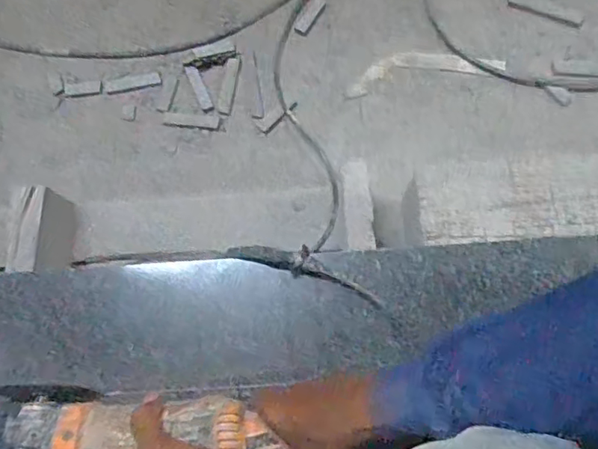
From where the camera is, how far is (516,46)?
32.80 inches

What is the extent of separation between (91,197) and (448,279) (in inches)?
19.72

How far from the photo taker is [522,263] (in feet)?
2.024

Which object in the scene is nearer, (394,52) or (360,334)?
(360,334)

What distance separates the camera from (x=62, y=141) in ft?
2.703

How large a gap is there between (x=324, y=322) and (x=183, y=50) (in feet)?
1.583

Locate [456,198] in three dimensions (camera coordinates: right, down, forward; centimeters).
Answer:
(18.2, -3.0, 65.3)

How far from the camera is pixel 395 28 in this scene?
0.851m

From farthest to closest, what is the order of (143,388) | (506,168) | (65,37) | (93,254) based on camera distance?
(65,37) → (93,254) → (506,168) → (143,388)

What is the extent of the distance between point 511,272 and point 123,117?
57.3cm

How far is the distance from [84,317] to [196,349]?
0.422 feet

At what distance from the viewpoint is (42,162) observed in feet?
2.668

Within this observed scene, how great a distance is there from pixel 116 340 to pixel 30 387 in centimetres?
10.1

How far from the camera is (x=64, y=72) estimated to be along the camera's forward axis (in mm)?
848

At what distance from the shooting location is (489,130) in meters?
0.805

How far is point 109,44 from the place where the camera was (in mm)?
868

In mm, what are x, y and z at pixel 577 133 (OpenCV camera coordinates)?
(391, -127, 795)

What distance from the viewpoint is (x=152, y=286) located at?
62.1 cm

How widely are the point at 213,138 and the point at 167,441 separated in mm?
452

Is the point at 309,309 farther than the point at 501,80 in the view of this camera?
No

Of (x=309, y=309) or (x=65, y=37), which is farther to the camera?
(x=65, y=37)

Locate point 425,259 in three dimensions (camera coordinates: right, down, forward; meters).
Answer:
(0.140, 0.038, 0.627)

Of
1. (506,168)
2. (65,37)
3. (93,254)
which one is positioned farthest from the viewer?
(65,37)
